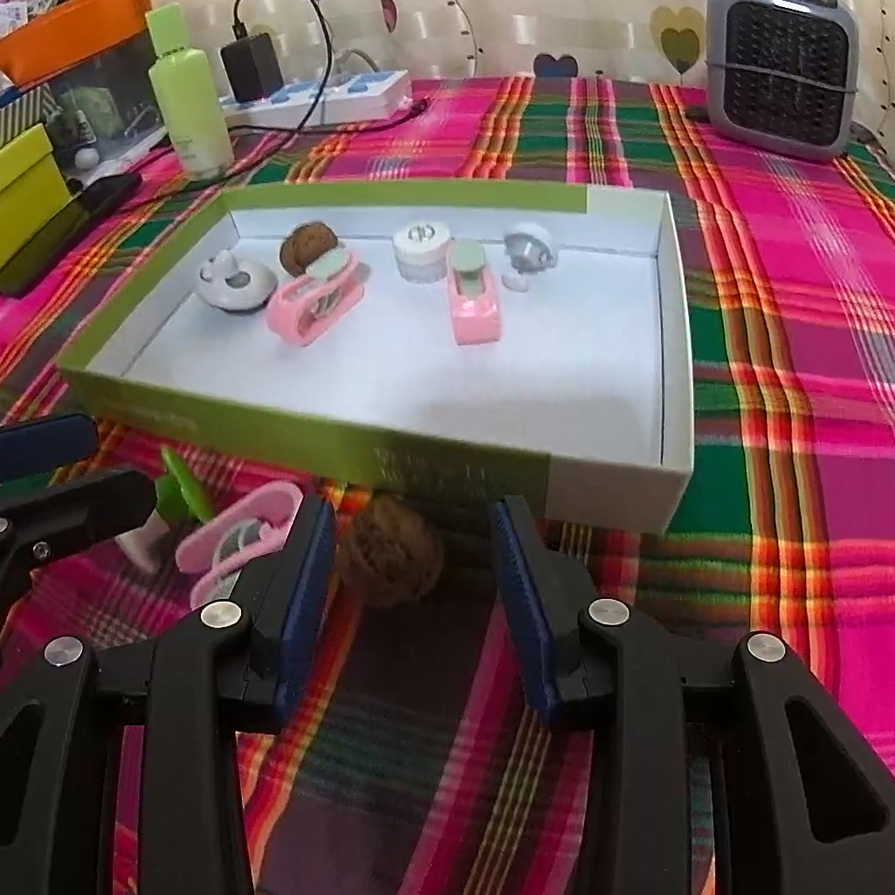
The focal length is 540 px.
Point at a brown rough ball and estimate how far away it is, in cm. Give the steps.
Pixel: (390, 548)
Edges: (350, 521), (429, 591)
Size in the image = √((429 − 350)² + (591 − 521)²) = 106 px
Actual size ≈ 2.8 cm
Depth = focal length × actual size / size in the image = 540 × 2.8 / 106 = 14.3 cm
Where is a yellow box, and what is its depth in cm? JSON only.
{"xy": [11, 194], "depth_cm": 39.3}
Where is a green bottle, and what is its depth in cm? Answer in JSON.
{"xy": [186, 95], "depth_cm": 35.4}
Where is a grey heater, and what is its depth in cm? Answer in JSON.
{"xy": [783, 44], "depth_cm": 24.4}
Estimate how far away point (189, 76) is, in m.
0.346
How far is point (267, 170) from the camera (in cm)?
38.1
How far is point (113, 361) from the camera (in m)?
0.228
